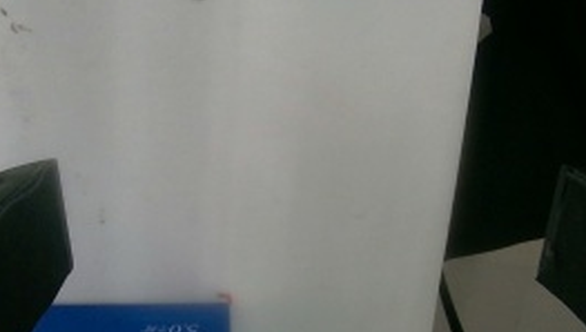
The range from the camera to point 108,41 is 25.4 cm.
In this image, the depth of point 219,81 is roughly 27.0 cm.
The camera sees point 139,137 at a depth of 27.2 cm.
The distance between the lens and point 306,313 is 32.5 cm.
